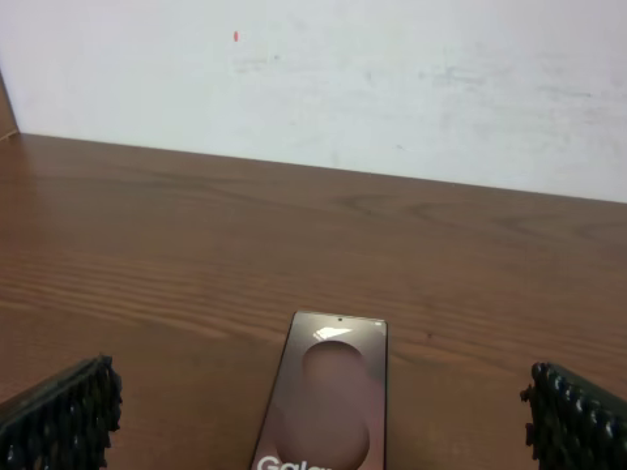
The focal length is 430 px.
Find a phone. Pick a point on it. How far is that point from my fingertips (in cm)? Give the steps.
Where the fingertips would meet: pixel (328, 386), depth ~ 9.5 cm
Phone: pixel (324, 423), depth ~ 26.9 cm
Ahead = object depth - fingertip depth = 26.9 - 9.5 = 17.4 cm
Right of the fingertips ~ -0.4 cm
Down from the fingertips ~ 8.6 cm
Straight-line distance = sqrt(ahead**2 + right**2 + down**2) = sqrt(17.4**2 + (-0.4)**2 + 8.6**2) = 19.4 cm
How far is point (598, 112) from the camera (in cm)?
54.0
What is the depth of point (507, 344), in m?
0.34
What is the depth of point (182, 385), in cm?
28.5
